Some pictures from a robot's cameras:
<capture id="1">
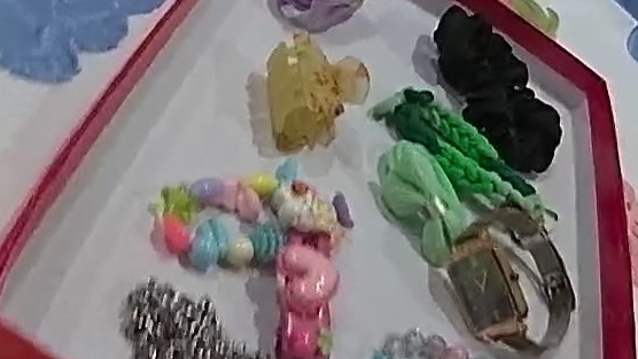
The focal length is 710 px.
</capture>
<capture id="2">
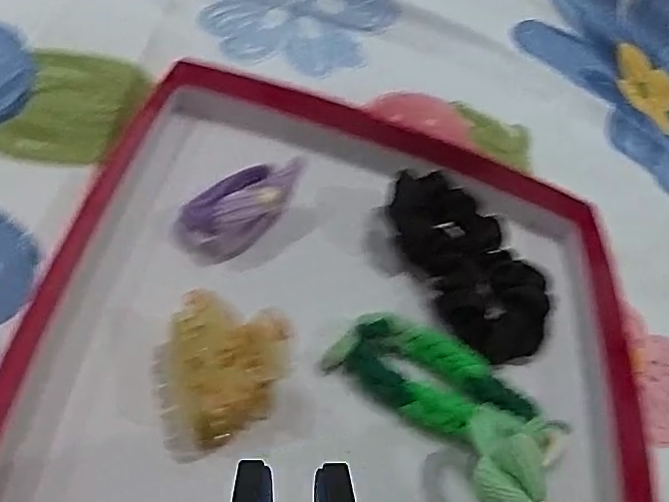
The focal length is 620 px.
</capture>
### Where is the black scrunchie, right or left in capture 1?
Right

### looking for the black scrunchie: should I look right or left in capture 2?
Right

